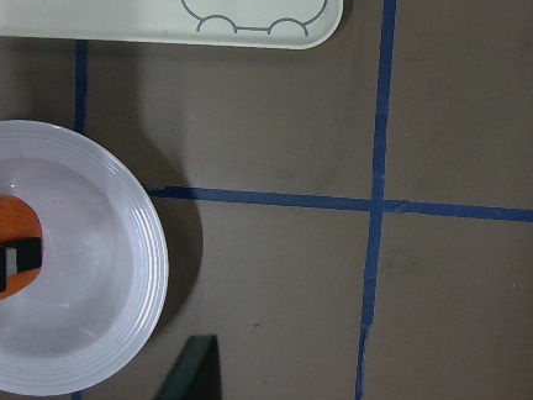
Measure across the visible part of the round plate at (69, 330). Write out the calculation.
Real size ≈ 21.6 cm
Edge pixels: (59, 127), (59, 393)
Size in pixels = 393 - 127 = 266 px
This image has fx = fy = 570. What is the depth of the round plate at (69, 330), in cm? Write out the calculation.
Depth = focal length × real size / size in pixels = 570 × 21.6 / 266 = 46.3 cm
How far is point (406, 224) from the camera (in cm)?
46.9
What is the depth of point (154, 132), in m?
0.464
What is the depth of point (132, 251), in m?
0.450
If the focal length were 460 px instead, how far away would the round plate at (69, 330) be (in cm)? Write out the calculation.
Depth = focal length × real size / size in pixels = 460 × 21.6 / 266 = 37.4 cm
